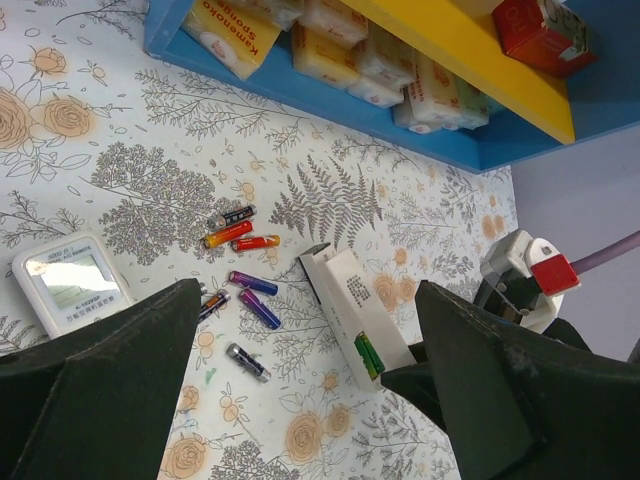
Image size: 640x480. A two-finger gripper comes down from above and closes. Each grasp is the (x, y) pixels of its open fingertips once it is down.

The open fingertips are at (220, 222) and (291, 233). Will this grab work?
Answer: No

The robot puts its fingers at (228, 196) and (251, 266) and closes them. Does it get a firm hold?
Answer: Yes

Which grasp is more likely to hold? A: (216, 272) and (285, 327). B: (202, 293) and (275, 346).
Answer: A

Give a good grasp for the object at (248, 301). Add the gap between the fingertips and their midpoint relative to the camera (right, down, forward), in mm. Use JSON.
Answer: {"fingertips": [[238, 316], [273, 271]], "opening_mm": 51, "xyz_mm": [-47, 42, 330]}

